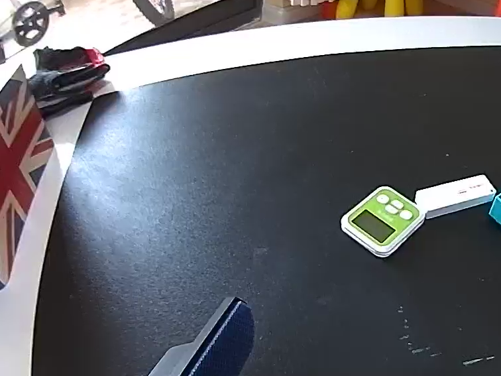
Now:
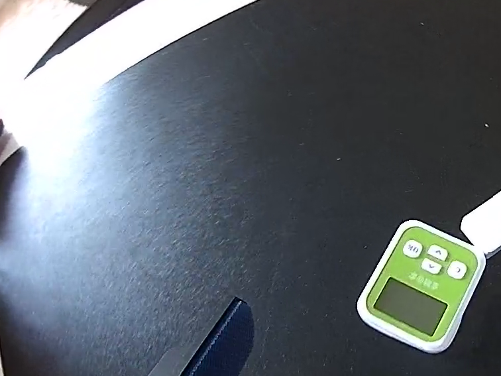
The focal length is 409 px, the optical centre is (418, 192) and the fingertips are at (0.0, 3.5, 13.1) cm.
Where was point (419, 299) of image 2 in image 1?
[379, 223]
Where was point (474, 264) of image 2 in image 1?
[417, 215]
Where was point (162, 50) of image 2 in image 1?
[225, 70]
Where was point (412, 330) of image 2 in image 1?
[371, 237]
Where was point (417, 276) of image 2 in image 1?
[381, 213]
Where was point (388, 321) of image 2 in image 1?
[357, 229]
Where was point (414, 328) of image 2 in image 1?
[372, 237]
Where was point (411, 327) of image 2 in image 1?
[371, 235]
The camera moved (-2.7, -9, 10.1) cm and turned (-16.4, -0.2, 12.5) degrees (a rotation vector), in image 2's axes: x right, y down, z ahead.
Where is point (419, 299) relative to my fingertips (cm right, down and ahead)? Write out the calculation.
In image 1: (379, 223)
Lens distortion: small
With the camera's turn undone = (379, 223) rotated by (16.4, 0.2, -12.5) degrees = (375, 113)
Parallax in y = 113 − 299 = -186 px
Pixels from centre = 113 − 192 = -79 px
Depth = (focal length × move down − pixels from centre × move ahead) / parallax = (409 × (-9) − (-79) × 10.1) / (-186) = (-3681 − (-797.9)) / (-186) = -2883.1 / (-186) = 15.5 cm
Right of the camera = (x − centre x) × depth / focal length = (419 − 418) × 15.5 / 409 = 0.0 cm
Down from the camera = (y − centre y) × depth / focal length = (299 − 192) × 15.5 / 409 = 4.1 cm
Offset = (right, down, depth) − fingertips = (0.0, 4.1, 15.5) − (0.0, 3.5, 13.1) = (0.0, 0.6, 2.4) cm
Is that point where the fingertips would close? no
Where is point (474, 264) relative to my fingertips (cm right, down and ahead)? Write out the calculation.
In image 1: (417, 215)
Lens distortion: small
With the camera's turn undone = (417, 215) rotated by (16.4, 0.2, -12.5) degrees = (411, 97)
Parallax in y = 97 − 264 = -167 px
Pixels from centre = 97 − 192 = -95 px
Depth = (focal length × move down − pixels from centre × move ahead) / parallax = (409 × (-9) − (-95) × 10.1) / (-167) = (-3681 − (-959.5)) / (-167) = -2721.5 / (-167) = 16.3 cm
Right of the camera = (x − centre x) × depth / focal length = (474 − 418) × 16.3 / 409 = 2.2 cm
Down from the camera = (y − centre y) × depth / focal length = (264 − 192) × 16.3 / 409 = 2.9 cm
Offset = (right, down, depth) − fingertips = (2.2, 2.9, 16.3) − (0.0, 3.5, 13.1) = (2.2, -0.6, 3.2) cm
Is that point where the fingertips would close? no
